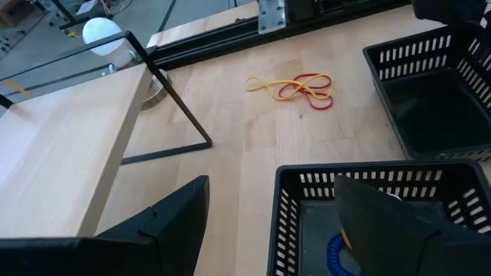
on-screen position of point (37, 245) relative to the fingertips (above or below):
below
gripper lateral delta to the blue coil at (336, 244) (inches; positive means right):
+2.8
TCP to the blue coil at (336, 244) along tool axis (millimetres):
84
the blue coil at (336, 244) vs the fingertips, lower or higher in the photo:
lower
